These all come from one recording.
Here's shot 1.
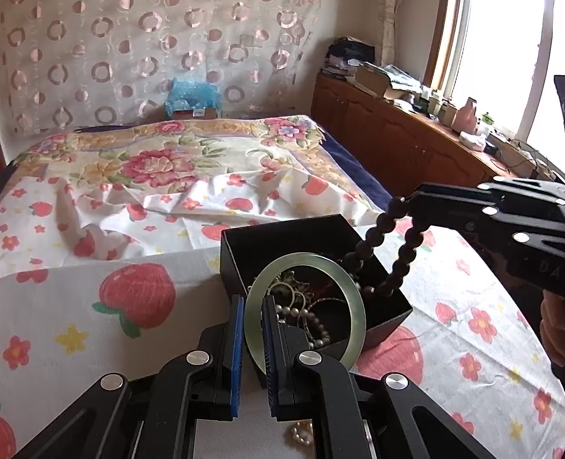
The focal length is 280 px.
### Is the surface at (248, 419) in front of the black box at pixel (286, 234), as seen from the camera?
Yes

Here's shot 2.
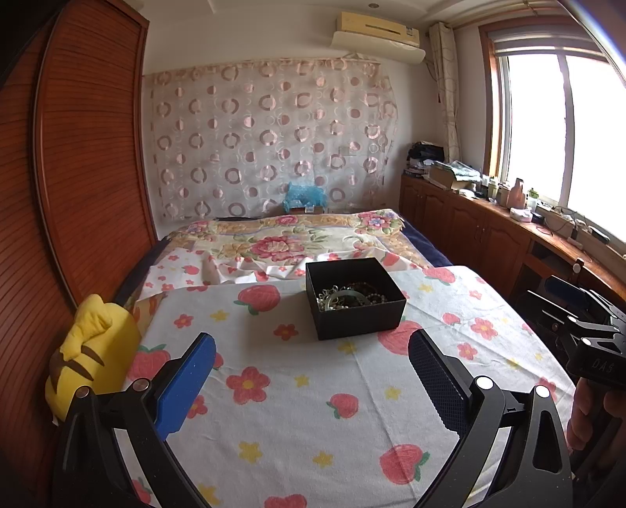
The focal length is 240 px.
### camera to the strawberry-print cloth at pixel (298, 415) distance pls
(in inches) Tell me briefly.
Somewhere near 9 in.

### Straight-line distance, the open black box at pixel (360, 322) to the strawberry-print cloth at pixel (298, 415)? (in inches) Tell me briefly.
Around 6 in, point to point.

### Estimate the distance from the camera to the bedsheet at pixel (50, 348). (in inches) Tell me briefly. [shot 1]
Its depth is about 6 in.

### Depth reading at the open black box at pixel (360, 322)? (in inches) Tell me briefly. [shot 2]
13 in, roughly.

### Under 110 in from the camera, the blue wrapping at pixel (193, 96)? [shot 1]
Yes

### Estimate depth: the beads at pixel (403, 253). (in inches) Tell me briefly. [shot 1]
It's about 7 in away.

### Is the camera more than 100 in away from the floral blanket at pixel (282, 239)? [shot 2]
No

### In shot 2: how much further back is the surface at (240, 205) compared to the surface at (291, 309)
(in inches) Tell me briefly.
66 in, approximately.

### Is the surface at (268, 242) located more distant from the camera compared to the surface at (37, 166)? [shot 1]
No

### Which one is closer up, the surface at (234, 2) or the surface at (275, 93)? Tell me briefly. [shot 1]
It's the surface at (234, 2).

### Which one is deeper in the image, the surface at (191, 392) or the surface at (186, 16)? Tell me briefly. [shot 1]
The farther one is the surface at (186, 16).

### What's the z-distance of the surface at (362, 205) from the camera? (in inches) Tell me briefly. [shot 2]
Close to 88 in.

